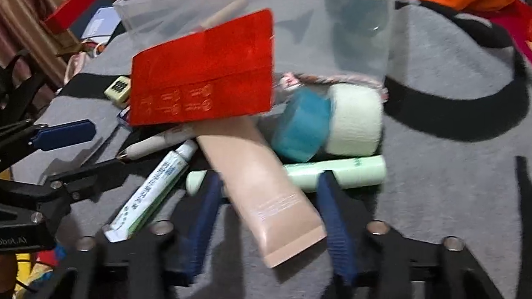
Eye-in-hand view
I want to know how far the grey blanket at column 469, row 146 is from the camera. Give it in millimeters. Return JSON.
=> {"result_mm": 130}
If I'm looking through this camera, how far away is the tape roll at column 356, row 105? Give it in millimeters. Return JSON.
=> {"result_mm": 123}
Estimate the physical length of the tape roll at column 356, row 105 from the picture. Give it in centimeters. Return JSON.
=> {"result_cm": 3.6}
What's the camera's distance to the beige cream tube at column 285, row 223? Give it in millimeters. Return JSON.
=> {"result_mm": 104}
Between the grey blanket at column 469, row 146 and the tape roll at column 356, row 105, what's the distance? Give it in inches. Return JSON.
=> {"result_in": 3.5}
